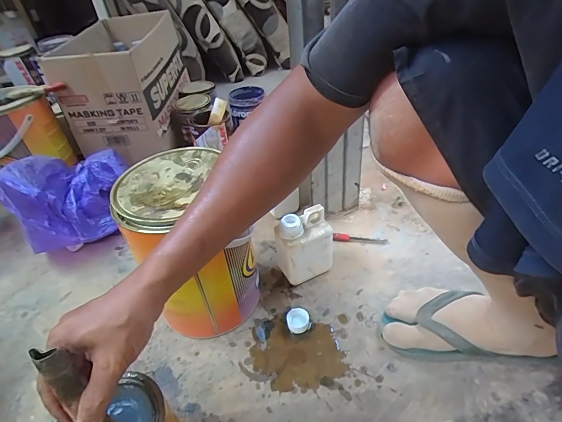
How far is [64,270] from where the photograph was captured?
0.722 m

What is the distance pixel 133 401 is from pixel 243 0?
1438mm

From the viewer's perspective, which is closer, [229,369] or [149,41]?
[229,369]

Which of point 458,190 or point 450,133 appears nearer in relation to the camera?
point 450,133

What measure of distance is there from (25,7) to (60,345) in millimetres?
2023

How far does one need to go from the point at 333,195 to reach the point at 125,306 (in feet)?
1.611

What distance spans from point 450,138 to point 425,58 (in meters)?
0.056

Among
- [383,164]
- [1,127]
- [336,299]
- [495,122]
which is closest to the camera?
[495,122]

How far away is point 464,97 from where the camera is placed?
22.8 cm

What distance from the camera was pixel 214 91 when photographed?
1.130 metres

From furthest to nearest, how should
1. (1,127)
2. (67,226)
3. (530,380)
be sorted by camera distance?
(1,127)
(67,226)
(530,380)

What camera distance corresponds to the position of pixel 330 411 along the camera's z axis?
0.464 meters

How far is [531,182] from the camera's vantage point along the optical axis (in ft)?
0.581

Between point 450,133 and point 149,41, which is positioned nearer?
point 450,133

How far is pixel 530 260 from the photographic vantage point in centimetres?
20.7

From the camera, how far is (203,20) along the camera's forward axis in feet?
4.315

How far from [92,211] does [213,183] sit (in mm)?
542

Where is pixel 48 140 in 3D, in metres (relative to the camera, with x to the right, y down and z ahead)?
(-0.587, -0.177, 0.889)

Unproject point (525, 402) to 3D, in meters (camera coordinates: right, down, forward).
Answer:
(0.315, 0.247, 0.455)

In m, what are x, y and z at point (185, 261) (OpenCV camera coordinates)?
(-0.089, 0.047, 0.328)

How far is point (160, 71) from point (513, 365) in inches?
39.23

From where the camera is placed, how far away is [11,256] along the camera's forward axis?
0.766m

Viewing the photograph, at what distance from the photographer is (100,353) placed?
0.293 metres
